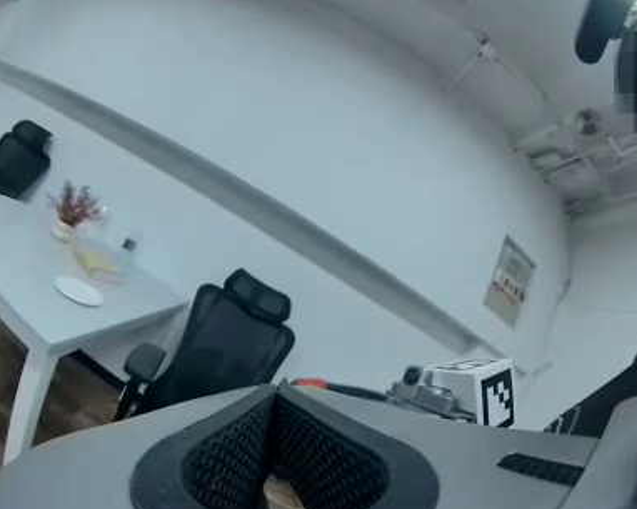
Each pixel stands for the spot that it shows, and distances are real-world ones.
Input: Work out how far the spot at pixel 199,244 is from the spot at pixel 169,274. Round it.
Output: Around 25 cm, point to point.
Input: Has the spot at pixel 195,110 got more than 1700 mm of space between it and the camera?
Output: No
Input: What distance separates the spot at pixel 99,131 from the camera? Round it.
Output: Around 120 cm.
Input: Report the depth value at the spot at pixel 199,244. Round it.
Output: About 131 cm from the camera.
